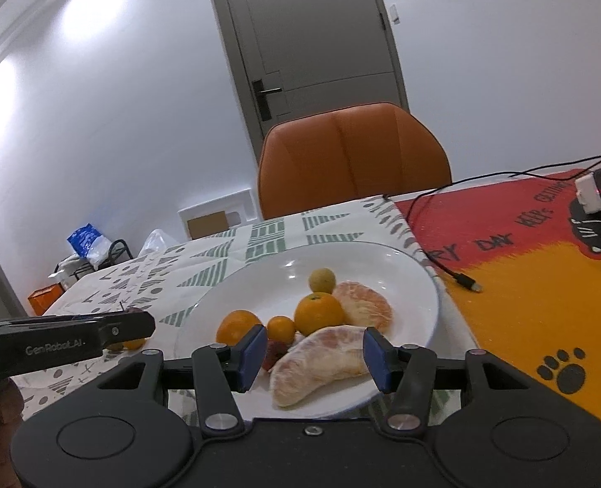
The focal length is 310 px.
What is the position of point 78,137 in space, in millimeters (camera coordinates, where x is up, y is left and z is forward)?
(716, 1461, 1578)

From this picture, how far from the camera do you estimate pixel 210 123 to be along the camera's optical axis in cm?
160.4

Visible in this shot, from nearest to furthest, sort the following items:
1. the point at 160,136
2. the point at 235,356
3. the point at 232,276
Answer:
the point at 235,356 → the point at 232,276 → the point at 160,136

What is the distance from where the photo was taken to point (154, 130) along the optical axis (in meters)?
1.60

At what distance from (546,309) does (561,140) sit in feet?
2.11

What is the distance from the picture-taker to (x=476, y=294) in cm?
25.0

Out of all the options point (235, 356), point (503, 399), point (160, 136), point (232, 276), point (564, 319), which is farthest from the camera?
point (160, 136)

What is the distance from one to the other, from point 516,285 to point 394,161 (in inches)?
22.61

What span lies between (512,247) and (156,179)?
6.065 ft

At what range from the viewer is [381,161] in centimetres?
76.7

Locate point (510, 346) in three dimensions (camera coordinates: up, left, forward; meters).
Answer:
(-0.076, -0.158, 0.186)

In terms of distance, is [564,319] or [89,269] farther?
[89,269]

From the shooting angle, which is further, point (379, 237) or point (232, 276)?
point (379, 237)

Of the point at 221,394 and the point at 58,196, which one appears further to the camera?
the point at 58,196

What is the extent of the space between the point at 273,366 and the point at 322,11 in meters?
1.78

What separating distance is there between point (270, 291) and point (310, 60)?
5.128ft

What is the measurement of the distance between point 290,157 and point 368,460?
73.9 centimetres

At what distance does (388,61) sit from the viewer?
1.47 meters

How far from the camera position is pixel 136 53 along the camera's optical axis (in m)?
1.40

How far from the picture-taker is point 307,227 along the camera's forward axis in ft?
1.55

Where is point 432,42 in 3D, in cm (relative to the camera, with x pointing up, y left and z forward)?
(86.1, -54.4, 102.4)

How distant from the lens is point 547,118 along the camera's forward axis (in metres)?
0.57

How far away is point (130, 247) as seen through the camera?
188.3cm
